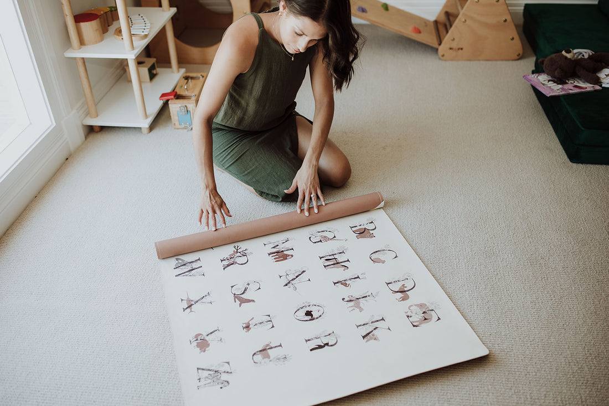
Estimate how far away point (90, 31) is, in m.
1.792
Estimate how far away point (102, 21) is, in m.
1.874
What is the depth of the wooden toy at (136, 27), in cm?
189.5
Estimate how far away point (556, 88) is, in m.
1.942
